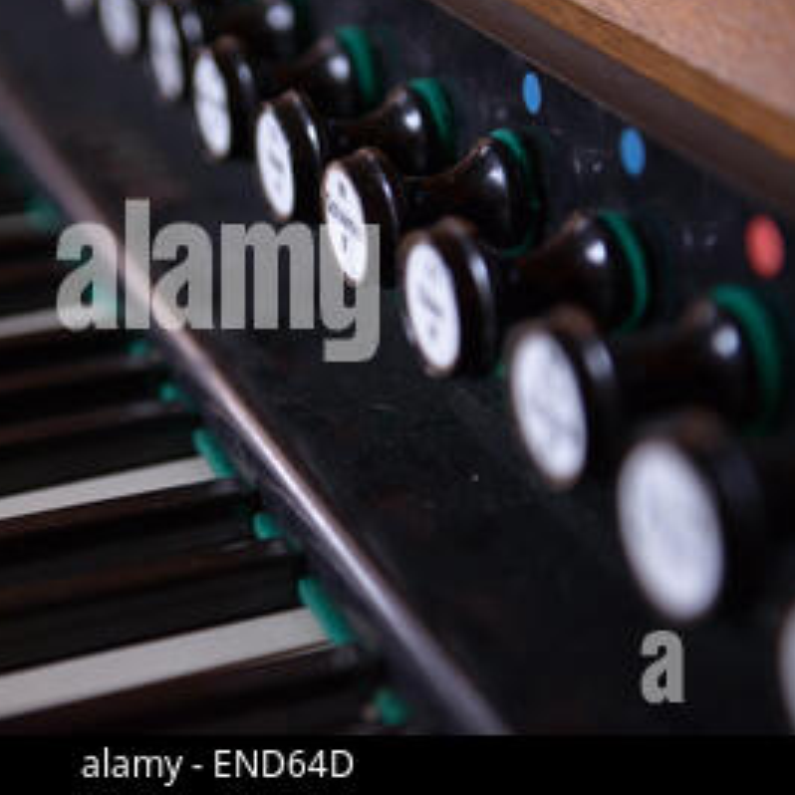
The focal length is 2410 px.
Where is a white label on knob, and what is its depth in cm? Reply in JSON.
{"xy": [670, 530], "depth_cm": 33.9}
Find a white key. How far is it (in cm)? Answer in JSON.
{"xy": [16, 682], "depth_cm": 43.3}
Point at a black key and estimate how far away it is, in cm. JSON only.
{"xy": [67, 620], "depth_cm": 43.9}
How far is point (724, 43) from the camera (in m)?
0.37
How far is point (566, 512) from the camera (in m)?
0.41
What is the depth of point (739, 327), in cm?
35.9
